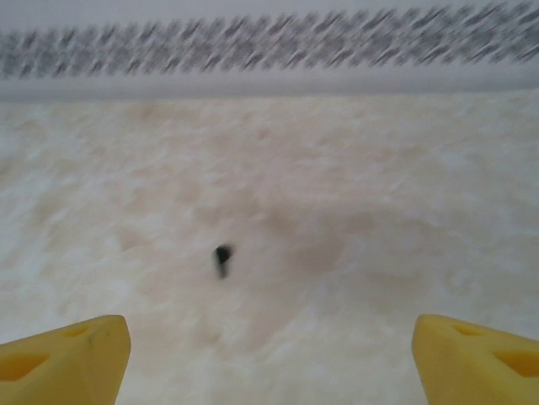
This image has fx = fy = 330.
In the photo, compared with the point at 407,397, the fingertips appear higher.
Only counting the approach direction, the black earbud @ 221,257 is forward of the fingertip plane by 20.2 cm.
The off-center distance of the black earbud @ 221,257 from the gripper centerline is 4.6 cm to the left.
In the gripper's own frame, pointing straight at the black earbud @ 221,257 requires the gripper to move down.
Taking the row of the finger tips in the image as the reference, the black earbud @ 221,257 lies above it.
